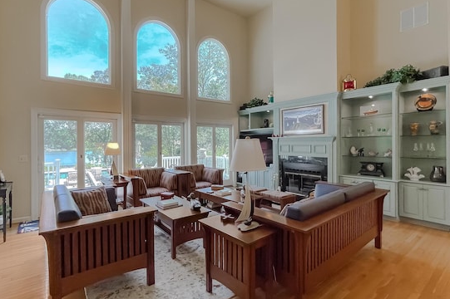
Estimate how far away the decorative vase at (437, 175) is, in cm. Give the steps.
Opposite edges: (437, 165), (437, 182)
Physical size ≈ 28.1 cm
Apparent size = 182 - 165 = 17 px
Focal length ≈ 240 px
Distance = focal length × physical size / apparent size = 240 × 28.1 / 17 = 396.7 cm
